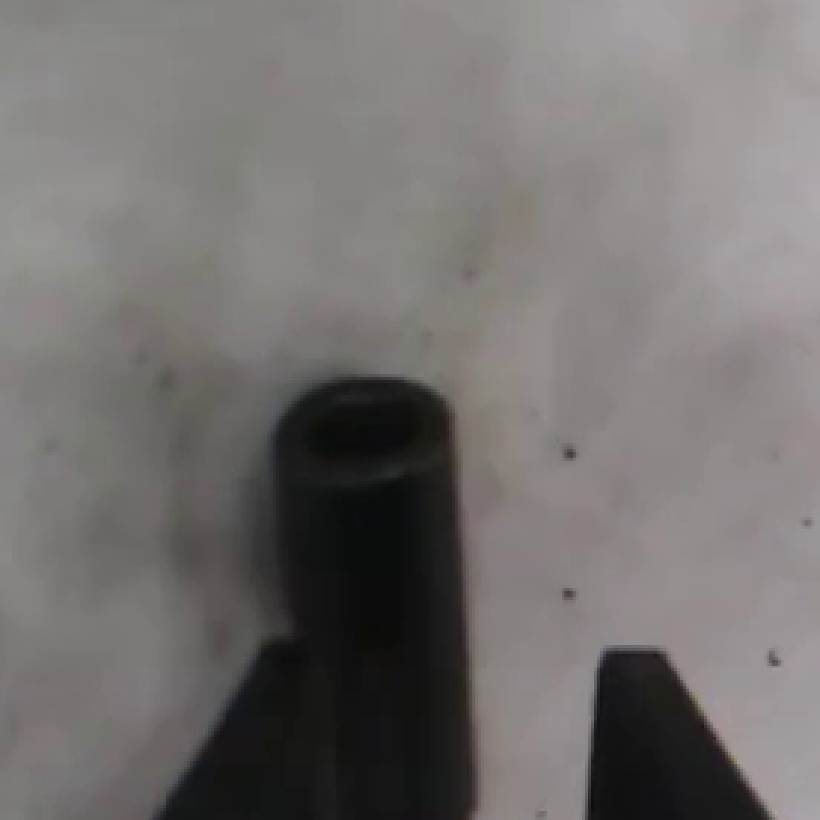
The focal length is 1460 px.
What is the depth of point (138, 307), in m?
0.13
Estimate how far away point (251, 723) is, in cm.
10.1
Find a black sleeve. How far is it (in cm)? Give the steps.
Location: (378, 607)
Opposite edges: (294, 631), (466, 618)
Span in the image = √((466 − 294)² + (631 − 618)²) = 172 px
Real span ≈ 1.8 cm
Distance = focal length × real span / span in the image = 1460 × 1.8 / 172 = 15.3 cm
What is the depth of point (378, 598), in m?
0.14
